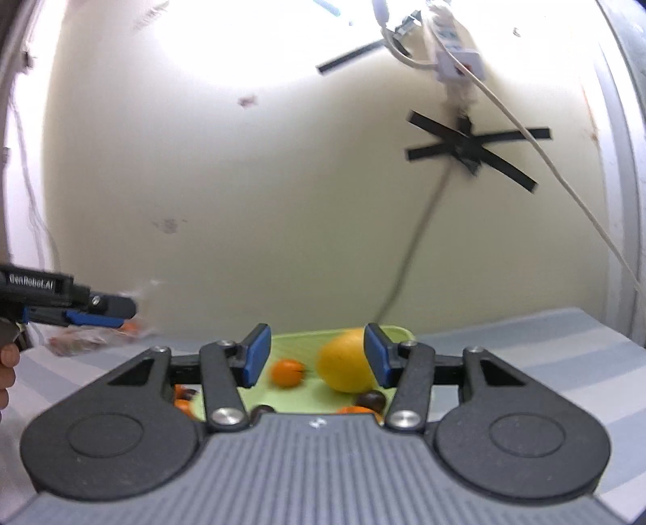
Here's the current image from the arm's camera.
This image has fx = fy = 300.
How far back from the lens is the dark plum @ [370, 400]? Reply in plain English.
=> I'd estimate 0.227m.
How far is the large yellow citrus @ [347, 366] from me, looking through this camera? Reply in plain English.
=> Around 0.259m.
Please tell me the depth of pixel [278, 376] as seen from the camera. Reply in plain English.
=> The depth is 0.301m.
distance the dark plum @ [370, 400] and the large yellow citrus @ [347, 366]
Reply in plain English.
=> About 0.042m.
